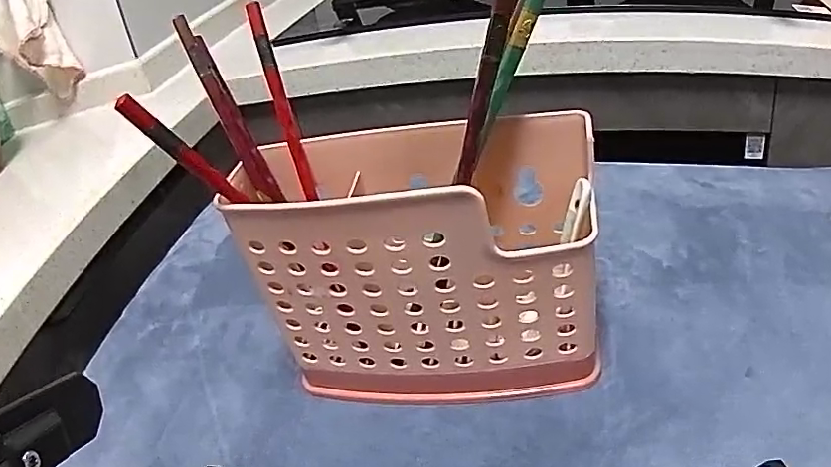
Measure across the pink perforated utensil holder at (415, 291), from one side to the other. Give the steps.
True size ≈ 16.0 cm
Opposite edges: (400, 127), (424, 403)
Apparent size = sqrt((424 - 400)^2 + (403 - 127)^2) = 277 px
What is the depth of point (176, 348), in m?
0.428
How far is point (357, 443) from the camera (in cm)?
34.9
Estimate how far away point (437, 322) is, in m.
0.320
